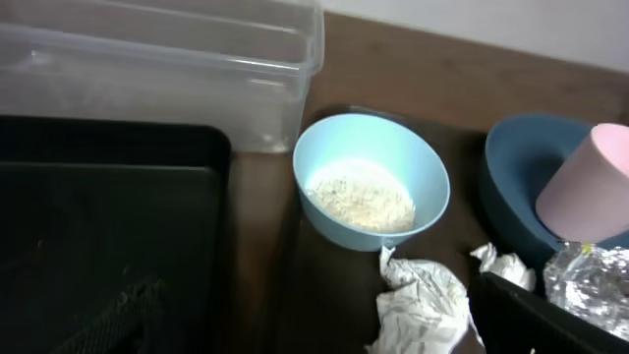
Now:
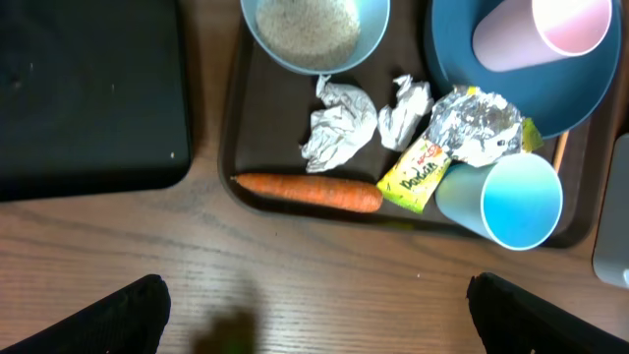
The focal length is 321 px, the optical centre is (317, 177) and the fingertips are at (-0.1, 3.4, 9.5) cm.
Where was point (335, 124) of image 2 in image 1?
[412, 310]
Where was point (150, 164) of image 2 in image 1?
out of view
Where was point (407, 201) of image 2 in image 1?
out of view
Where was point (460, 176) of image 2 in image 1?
out of view
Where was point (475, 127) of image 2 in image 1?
[611, 302]
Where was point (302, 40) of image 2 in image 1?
[356, 212]
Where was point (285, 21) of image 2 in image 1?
[335, 196]
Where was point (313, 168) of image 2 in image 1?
out of view
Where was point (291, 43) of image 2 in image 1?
[345, 215]
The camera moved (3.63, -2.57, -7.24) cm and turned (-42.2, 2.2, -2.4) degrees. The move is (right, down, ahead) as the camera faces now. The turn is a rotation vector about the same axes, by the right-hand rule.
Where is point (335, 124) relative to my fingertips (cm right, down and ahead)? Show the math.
Match in image 1: (412, 310)
Lens distortion: small
Corrected for the turn = (412, 310) rotated by (42.2, -2.2, 2.4) degrees = (396, 66)
Parallax in x = 396 − 335 = 61 px
Pixels from centre = 396 − 317 = 79 px
Depth = (focal length × move right − pixels from centre × move ahead) / parallax = (321 × 3.63 − 79 × (-7.24)) / 61 = (1165.23 − (-571.96)) / 61 = 1737.19 / 61 = 28.5 cm
Right of the camera = (x − centre x) × depth / focal length = (335 − 317) × 28.5 / 321 = 1.6 cm
Down from the camera = (y − centre y) × depth / focal length = (124 − 177) × 28.5 / 321 = -4.7 cm
Offset = (right, down, depth) − fingertips = (1.6, -4.7, 28.5) − (-0.1, 3.4, 9.5) = (1.7, -8.1, 19.0) cm
Between the fingers? no
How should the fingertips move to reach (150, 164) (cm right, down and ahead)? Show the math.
Match in image 1: out of view, so can't triangulate
Estimated depth ≈ 27.1 cm
Right of the camera = (x − centre x) × depth / focal length = (150 − 317) × 27.1 / 321 = -14.1 cm
Down from the camera = (y − centre y) × depth / focal length = (164 − 177) × 27.1 / 321 = -1.1 cm
Offset = (right, down, depth) − fingertips = (-14.1, -1.1, 27.1) − (-0.1, 3.4, 9.5) = (-14.0, -4.5, 17.6) cm
Between the fingers? no
